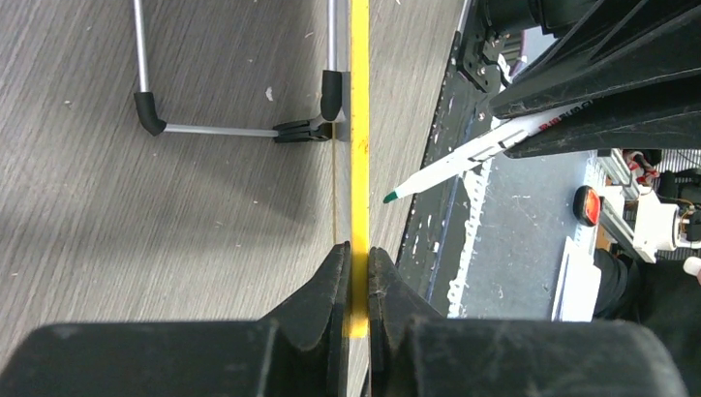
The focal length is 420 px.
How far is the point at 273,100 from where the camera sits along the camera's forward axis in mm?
326

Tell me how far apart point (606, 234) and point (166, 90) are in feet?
3.19

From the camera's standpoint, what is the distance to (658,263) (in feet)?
3.28

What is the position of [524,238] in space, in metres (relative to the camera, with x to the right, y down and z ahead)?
(0.261, 0.060, 0.617)

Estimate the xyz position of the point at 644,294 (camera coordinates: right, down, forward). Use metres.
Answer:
(0.724, 0.237, 0.993)

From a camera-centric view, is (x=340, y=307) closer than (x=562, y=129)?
Yes

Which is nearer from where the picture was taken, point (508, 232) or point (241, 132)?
point (241, 132)

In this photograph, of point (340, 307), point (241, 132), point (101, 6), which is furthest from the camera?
point (241, 132)

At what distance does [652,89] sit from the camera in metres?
0.14

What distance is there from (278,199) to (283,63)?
0.11 m

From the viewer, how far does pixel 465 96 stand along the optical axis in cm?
50.0

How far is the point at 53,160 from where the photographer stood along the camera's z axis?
233mm

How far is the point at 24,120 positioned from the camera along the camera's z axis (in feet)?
0.74

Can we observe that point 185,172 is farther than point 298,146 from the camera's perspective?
No

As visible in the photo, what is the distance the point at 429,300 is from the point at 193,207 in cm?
28.6

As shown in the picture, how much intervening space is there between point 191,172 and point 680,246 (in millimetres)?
1133

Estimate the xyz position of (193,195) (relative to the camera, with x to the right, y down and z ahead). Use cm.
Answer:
(-10.6, -0.2, 28.6)

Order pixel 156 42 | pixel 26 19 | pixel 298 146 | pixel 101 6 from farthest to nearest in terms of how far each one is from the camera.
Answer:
pixel 298 146 > pixel 156 42 > pixel 101 6 > pixel 26 19

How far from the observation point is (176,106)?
0.908 feet

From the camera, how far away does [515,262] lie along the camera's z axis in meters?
0.60

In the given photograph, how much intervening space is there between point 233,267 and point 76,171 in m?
0.12

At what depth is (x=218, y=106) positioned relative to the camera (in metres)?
0.30
